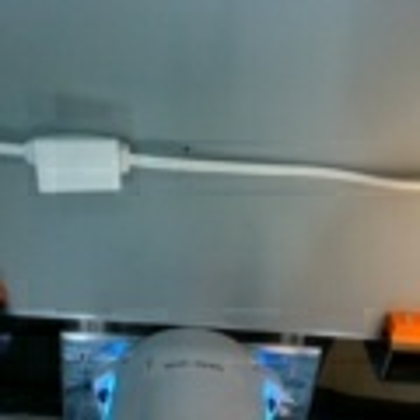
Operator: What width must the gripper clear to close on the box, in centimetres? No need to be exact.
Robot: about 3 cm
Operator: real length of the box, in centimetres? No need to be exact.
Robot: about 5 cm
Operator: Give the depth of the box relative to the camera. Answer in centimetres. No need to be exact.
Robot: about 29 cm
